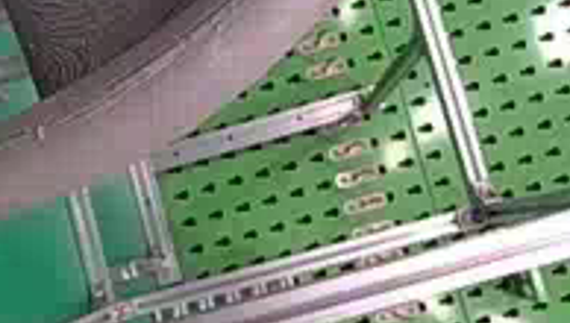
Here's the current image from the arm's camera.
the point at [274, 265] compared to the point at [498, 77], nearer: point at [274, 265]
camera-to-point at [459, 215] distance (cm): 69.7
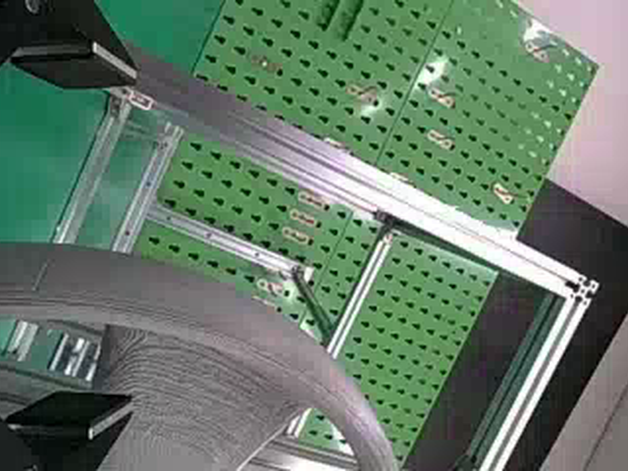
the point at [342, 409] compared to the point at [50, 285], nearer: point at [50, 285]
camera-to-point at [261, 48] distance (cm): 102.3
